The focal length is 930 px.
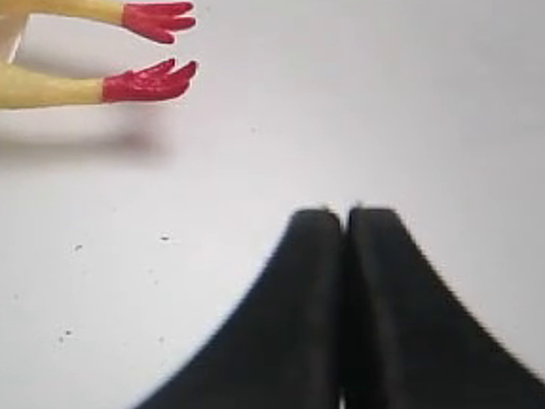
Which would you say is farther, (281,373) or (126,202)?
(126,202)

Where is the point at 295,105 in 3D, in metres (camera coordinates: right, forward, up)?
(0.012, 0.512, 0.054)

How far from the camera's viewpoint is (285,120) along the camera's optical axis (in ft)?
1.656

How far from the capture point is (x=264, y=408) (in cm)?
7.4

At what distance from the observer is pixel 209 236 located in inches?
17.96

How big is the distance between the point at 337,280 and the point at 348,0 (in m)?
0.490

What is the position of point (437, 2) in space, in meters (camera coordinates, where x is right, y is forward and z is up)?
(0.106, 0.585, 0.128)

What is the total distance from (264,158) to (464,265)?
11.5 cm

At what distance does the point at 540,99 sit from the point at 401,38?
0.301 ft

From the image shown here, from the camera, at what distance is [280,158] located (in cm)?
49.0

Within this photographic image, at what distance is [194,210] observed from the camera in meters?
0.462

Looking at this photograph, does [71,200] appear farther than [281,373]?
Yes

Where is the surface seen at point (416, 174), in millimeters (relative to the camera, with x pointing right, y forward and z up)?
(78, 505, 16)

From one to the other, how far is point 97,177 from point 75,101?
0.159 ft

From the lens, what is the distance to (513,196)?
510 mm

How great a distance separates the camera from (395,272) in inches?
3.88

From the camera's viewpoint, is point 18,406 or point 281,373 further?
point 18,406

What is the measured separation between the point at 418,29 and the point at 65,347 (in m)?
0.288

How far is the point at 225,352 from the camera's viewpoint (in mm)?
84

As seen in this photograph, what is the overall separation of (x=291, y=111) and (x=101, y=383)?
179 millimetres

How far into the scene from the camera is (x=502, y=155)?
524mm
